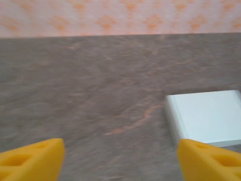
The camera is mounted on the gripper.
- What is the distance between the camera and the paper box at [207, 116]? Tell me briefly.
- I'd say 11.2in.
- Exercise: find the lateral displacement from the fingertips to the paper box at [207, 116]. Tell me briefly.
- Should be 6.6in right.
